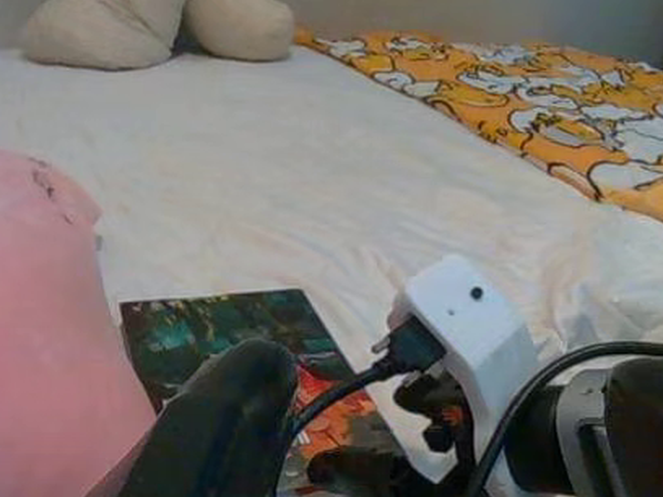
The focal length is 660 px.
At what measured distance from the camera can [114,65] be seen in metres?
1.196

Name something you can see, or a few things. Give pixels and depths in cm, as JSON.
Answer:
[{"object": "orange patterned blanket", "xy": [654, 114], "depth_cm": 118.4}]

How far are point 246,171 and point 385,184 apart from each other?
169 mm

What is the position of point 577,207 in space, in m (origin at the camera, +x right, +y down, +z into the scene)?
(0.303, -0.051, 0.799)

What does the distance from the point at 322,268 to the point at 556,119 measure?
663 millimetres

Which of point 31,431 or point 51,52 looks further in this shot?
point 51,52

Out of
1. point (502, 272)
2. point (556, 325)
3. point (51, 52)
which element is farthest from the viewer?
point (51, 52)

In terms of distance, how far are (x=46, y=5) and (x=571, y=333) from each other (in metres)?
1.073

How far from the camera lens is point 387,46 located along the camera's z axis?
4.952 feet

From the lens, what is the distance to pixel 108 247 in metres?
0.631

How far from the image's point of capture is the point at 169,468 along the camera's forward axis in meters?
0.068

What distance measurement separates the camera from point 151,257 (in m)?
0.620

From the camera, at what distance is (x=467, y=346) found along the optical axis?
0.268m

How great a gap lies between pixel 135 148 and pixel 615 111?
2.744 ft

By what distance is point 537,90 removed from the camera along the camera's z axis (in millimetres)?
1286

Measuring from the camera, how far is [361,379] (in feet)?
0.920

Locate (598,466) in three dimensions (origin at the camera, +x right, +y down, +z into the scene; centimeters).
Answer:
(10.1, 8.3, 23.8)

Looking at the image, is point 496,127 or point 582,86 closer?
point 496,127
